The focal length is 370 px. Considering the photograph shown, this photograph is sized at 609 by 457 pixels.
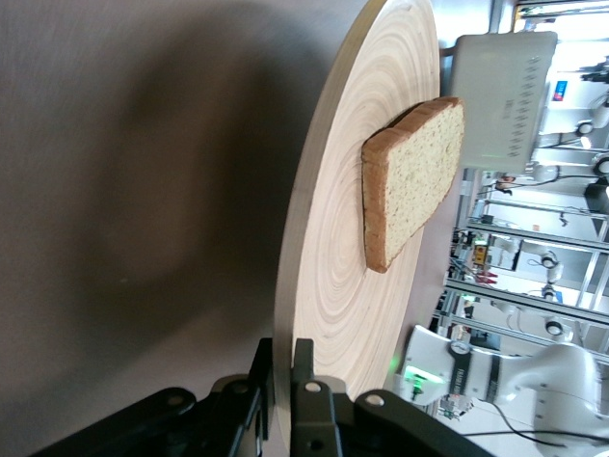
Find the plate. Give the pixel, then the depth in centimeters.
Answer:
[334, 240], 23.3 centimeters

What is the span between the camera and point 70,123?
0.413 ft

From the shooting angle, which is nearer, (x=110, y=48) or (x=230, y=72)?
(x=110, y=48)

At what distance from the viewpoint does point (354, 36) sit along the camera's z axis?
0.157 m

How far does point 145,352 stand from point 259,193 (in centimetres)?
10.8

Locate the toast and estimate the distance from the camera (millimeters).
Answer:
(411, 182), 283 millimeters

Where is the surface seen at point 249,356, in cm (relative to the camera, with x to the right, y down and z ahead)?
(-3.7, 8.6, 25.1)

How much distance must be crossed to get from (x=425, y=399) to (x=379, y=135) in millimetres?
835

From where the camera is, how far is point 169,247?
0.174m

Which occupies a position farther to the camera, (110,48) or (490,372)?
(490,372)

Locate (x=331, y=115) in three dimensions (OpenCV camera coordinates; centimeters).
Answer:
(1.1, -4.4, 14.6)

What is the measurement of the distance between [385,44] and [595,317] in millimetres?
1546

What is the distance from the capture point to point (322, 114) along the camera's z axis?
147 mm

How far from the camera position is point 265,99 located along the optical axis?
0.220 m

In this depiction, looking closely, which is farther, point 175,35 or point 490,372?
point 490,372

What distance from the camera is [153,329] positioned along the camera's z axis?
0.175 meters

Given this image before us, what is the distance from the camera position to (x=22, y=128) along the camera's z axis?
0.374 feet

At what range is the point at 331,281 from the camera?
0.239m

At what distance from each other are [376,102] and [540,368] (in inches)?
32.11
